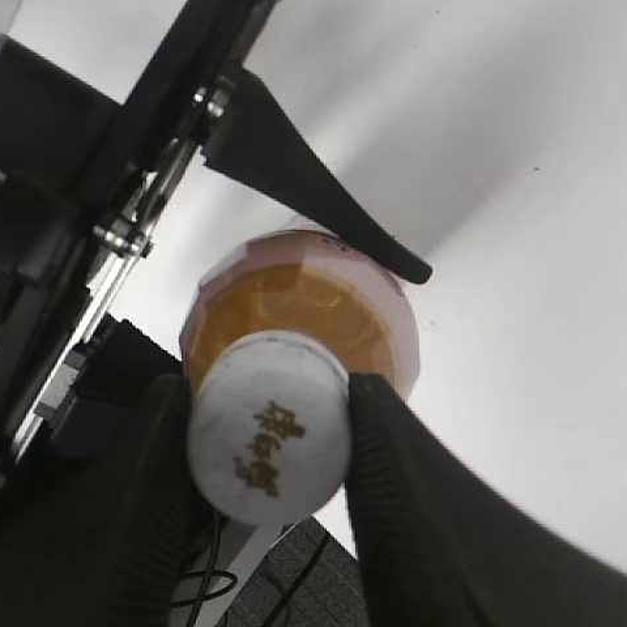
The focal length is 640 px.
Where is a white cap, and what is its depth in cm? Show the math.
Position in the image: (269, 436)
Endpoints: (269, 331), (269, 524)
Span in pixels = 524 - 331 = 193 px
True span ~ 3.4 cm
Distance from the camera = focal length * true span / span in pixels = 640 * 3.4 / 193 = 11.3 cm
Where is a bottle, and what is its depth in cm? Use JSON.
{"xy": [295, 312], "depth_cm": 14.6}
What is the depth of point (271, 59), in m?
0.315
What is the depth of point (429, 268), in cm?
17.8
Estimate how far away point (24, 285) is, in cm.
15.1
